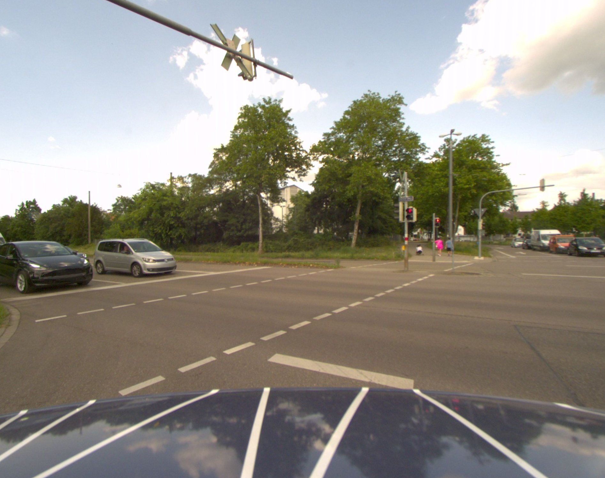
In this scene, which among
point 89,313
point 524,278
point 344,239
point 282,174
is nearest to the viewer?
point 89,313

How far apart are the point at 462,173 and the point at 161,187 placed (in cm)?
3430

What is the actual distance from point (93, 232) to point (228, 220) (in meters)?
36.2

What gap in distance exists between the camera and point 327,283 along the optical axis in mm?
10456

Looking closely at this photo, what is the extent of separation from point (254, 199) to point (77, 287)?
1041 inches

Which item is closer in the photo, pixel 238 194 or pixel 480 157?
pixel 238 194

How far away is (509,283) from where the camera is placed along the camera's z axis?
1086 centimetres

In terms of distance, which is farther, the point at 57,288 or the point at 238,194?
the point at 238,194

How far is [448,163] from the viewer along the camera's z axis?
35.5 m

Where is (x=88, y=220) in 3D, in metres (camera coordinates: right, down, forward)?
(-42.45, -3.56, 52.47)

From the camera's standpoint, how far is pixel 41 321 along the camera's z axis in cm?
551

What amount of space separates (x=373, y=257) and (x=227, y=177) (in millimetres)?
17216

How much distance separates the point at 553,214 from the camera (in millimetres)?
43724

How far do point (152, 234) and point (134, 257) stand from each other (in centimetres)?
2520

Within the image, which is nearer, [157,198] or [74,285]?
[74,285]

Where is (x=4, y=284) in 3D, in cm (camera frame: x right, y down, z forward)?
(-1081, 164, 925)

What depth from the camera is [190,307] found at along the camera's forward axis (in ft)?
22.7

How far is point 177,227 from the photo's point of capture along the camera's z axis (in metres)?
32.5

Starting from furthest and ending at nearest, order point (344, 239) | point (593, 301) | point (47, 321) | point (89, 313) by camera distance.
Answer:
point (344, 239) → point (593, 301) → point (89, 313) → point (47, 321)

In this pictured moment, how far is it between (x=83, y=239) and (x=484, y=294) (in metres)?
66.1

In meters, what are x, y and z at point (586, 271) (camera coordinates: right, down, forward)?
(12.92, 1.53, 15.17)

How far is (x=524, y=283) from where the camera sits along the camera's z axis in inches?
431

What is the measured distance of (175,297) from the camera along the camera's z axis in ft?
26.2
